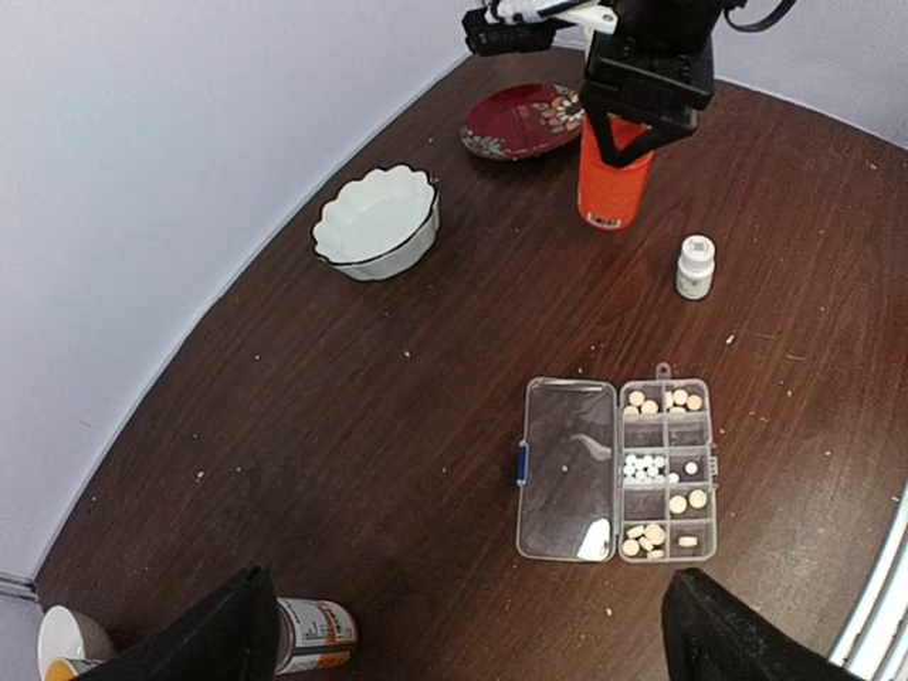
Prompt: Would cropping away the right half of the photo leave the orange bottle at (610,192) in it?
Response: no

Prompt: Splitting the photo down the middle, which half would be safe to throw away if the orange bottle at (610,192) is needed, left or right?
Response: left

